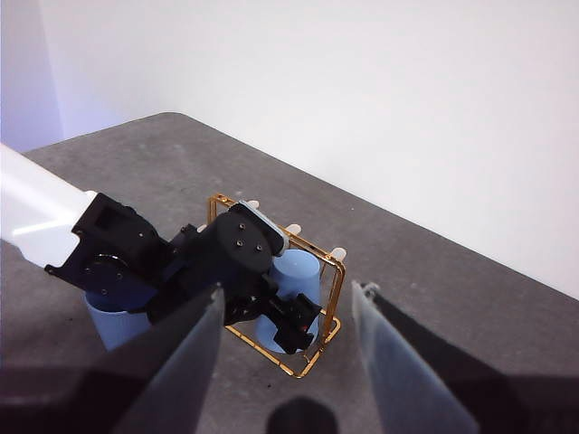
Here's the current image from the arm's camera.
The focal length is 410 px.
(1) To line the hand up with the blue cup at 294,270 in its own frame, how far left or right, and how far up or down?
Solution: It's 0.1 in to the left and 4.8 in down.
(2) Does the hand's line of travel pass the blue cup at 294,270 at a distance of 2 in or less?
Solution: no
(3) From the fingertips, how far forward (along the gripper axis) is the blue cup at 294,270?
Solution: 9.8 in from the fingertips.
